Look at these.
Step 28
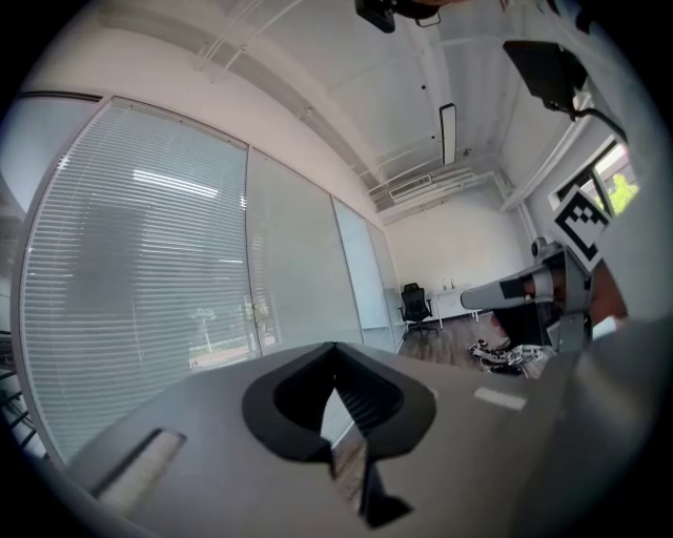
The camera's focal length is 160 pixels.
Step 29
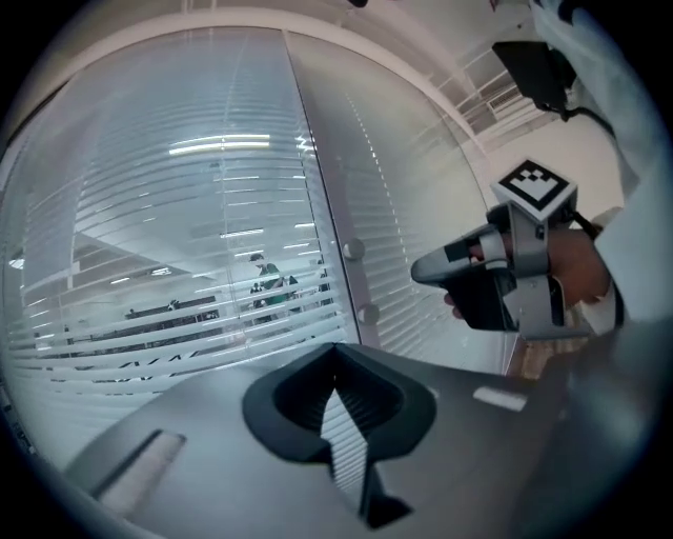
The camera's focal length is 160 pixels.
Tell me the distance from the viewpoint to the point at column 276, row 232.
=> 0.6 feet
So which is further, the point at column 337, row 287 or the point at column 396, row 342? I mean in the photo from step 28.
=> the point at column 396, row 342
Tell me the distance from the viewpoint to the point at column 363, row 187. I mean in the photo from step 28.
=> 9.6 feet
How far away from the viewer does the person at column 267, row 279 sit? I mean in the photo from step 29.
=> 0.6 feet
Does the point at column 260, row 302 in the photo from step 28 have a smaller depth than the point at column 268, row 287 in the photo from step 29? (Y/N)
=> N
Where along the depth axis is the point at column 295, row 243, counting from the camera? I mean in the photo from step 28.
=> 3.5 feet
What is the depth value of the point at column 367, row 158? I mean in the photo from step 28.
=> 7.5 feet
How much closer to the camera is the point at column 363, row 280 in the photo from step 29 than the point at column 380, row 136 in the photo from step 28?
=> 5.5 feet
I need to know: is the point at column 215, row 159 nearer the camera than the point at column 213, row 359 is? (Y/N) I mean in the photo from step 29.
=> N
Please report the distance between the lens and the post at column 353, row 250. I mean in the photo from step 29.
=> 0.8 feet
